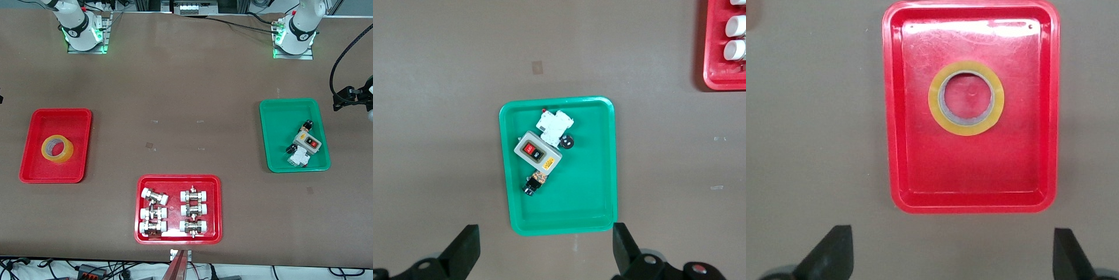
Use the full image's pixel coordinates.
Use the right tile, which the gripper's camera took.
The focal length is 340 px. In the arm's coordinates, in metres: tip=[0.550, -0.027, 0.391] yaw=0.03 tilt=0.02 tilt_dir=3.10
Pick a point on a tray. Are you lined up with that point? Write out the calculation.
Tray: pixel (967, 171)
Where the gripper would land: (973, 125)
Offset right in the picture ≈ -0.013 m
Offset up in the picture ≈ -0.086 m
Picture right, in the arm's axes = (cos(yaw), sin(yaw)) = (cos(0.03), sin(0.03)) = (1.000, 0.030)
Picture up, in the arm's axes = (-sin(yaw), cos(yaw)) = (-0.030, 1.000)
Move = offset right · picture right + offset up · picture up = -0.013 · (1.000, 0.030) + (-0.086) · (-0.030, 1.000) = (-0.010, -0.086) m
Goal = tip + move = (0.550, -0.027) + (-0.010, -0.086) = (0.540, -0.113) m
Length of the move = √((-0.010)² + (-0.086)²) = 0.087 m
Lined up (within 0.02 m)? 0.087 ≥ 0.02, so no
